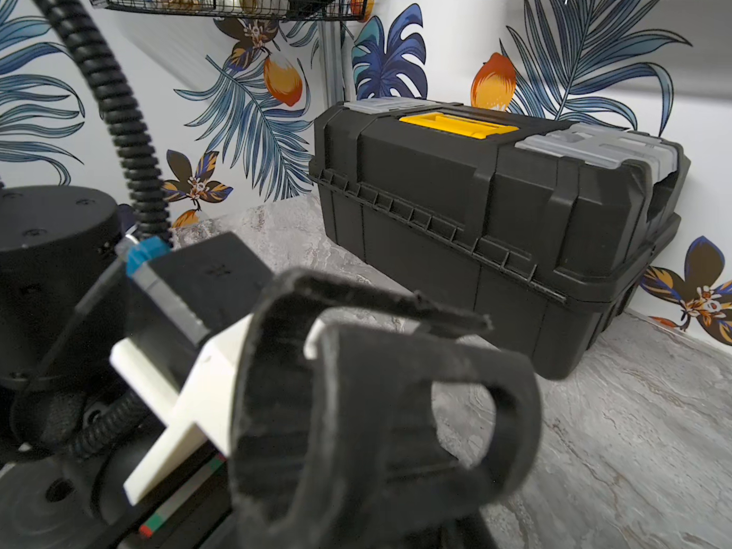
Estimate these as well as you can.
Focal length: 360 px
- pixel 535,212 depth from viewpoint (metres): 0.272
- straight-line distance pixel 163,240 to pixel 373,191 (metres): 0.318
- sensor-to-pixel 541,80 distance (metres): 0.438
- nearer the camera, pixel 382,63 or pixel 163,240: pixel 163,240
